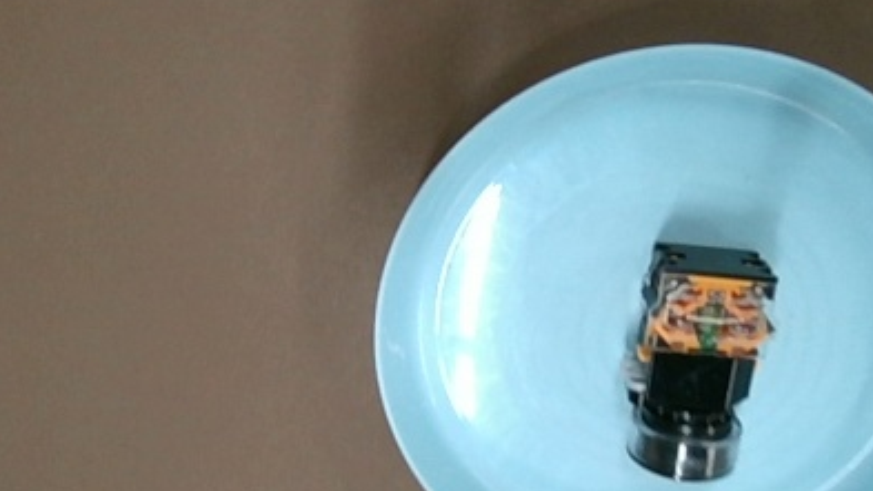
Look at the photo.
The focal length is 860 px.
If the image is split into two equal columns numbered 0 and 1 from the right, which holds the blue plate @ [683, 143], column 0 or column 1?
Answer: Column 0
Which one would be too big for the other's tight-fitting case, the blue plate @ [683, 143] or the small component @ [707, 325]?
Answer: The blue plate
